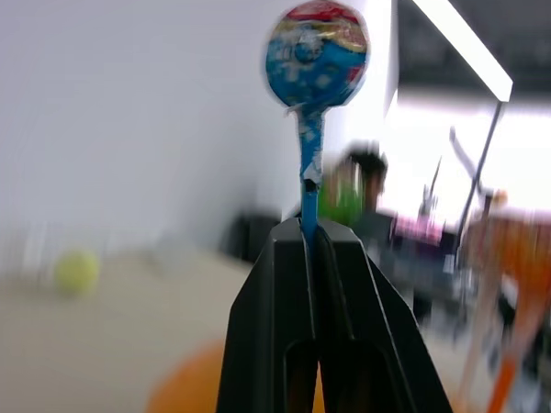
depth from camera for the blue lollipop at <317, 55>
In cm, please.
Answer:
The blue lollipop at <317, 55> sits about 10.0cm away.
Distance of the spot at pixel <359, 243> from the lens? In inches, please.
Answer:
It's about 2.9in away.
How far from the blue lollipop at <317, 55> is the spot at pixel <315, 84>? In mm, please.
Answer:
I get 8mm.
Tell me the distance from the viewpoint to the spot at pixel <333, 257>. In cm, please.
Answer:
7.0cm from the camera.
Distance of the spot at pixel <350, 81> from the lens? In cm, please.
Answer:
Maybe 10.3cm.
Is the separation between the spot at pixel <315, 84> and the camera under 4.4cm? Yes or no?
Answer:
No
